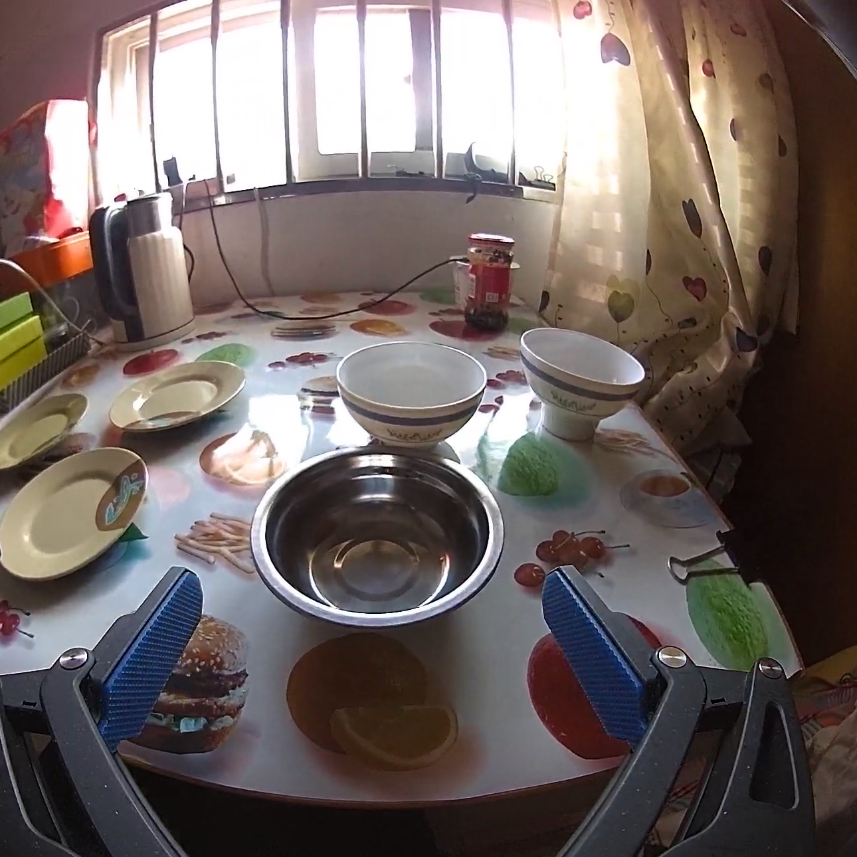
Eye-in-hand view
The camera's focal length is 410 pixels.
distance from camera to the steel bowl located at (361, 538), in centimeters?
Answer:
The depth is 24.4 cm.
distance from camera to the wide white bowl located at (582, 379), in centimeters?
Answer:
The depth is 26.4 cm.
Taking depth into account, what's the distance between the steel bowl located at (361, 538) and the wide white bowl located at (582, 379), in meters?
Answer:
It comes to 0.192 m.
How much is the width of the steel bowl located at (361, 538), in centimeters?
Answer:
I'd say 12.6 cm.
